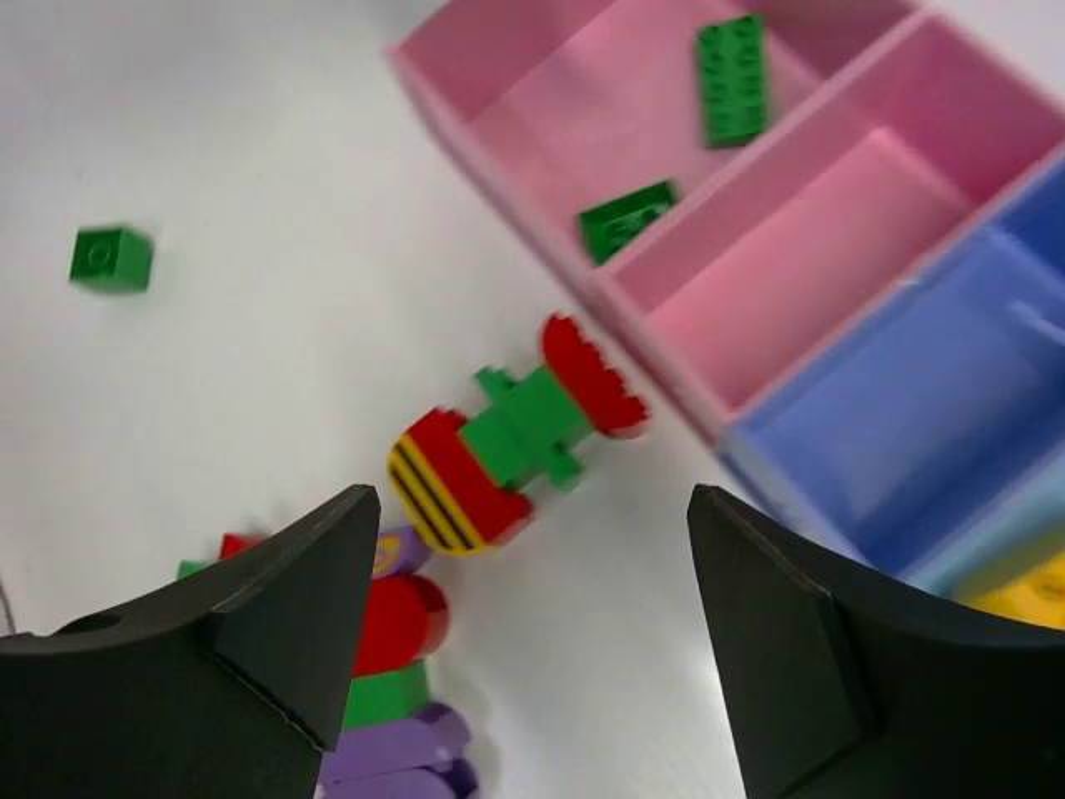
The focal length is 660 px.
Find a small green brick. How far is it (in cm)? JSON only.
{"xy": [112, 257], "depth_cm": 35.6}
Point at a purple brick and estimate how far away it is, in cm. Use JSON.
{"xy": [405, 553], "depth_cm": 28.1}
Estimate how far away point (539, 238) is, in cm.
29.5
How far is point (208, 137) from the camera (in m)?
0.388
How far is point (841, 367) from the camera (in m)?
0.289
